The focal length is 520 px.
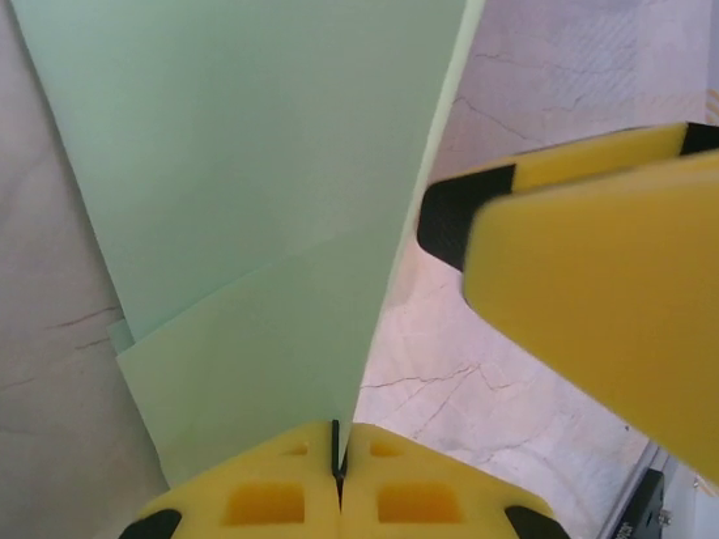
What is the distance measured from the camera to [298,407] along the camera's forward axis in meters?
0.097

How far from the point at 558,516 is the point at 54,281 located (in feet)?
0.846

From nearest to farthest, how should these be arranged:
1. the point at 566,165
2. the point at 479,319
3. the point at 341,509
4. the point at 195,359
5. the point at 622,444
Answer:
the point at 341,509 < the point at 195,359 < the point at 566,165 < the point at 479,319 < the point at 622,444

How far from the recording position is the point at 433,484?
7.0cm

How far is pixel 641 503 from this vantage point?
361mm

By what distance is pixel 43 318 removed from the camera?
0.236ft

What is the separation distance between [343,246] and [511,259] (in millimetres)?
37

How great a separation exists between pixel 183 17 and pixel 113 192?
0.029 metres

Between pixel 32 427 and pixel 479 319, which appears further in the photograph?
pixel 479 319

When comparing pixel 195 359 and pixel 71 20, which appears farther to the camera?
pixel 195 359

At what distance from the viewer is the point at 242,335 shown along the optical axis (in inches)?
3.62

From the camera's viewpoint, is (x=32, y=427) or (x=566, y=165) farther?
(x=566, y=165)

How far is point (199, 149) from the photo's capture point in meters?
0.082

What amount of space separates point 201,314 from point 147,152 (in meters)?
0.029

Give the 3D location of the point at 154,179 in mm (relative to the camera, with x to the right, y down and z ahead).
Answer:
(-32, -14, 79)

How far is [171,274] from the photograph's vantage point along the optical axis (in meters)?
0.084

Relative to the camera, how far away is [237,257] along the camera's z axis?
0.090 metres

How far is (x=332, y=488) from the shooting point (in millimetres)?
67

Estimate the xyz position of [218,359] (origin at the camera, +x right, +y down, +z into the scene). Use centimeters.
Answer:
(-2.5, 1.6, 9.1)

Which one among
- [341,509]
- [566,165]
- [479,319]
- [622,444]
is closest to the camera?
[341,509]

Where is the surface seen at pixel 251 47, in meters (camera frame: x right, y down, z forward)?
(-0.018, -0.037, 0.084)

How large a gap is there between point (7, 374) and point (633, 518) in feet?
1.280
